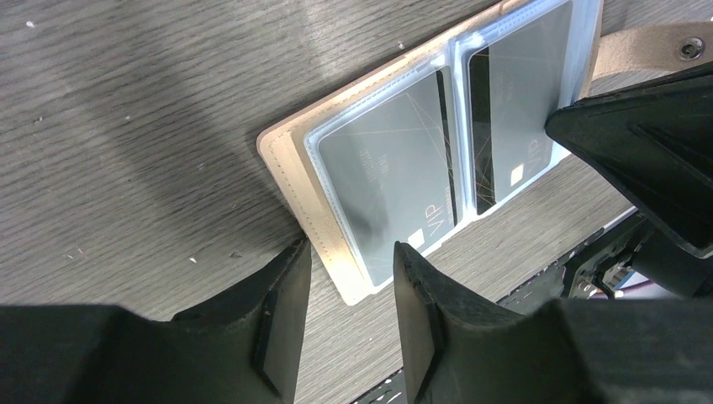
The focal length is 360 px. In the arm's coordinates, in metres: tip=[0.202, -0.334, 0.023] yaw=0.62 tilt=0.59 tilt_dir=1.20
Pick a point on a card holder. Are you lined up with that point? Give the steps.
Card holder: pixel (409, 153)
Spot straight below the gripper: (342, 240)
Error right in the image ≈ 0.029 m
Error up in the image ≈ 0.035 m
Image right, in the arm's axes = (cos(yaw), sin(yaw)) = (cos(0.62), sin(0.62)) = (0.814, 0.581)
Image up, in the arm's axes = (-sin(yaw), cos(yaw)) = (-0.581, 0.814)
Move = error right × image right + error up × image up = 0.029 × (0.814, 0.581) + 0.035 × (-0.581, 0.814) = (0.003, 0.045) m
New position = tip + move = (0.202, -0.334) + (0.003, 0.045) = (0.205, -0.289) m
Distance to move = √(0.003² + 0.045²) = 0.045 m
Lined up (within 0.02 m)? 0.045 ≥ 0.02, so no
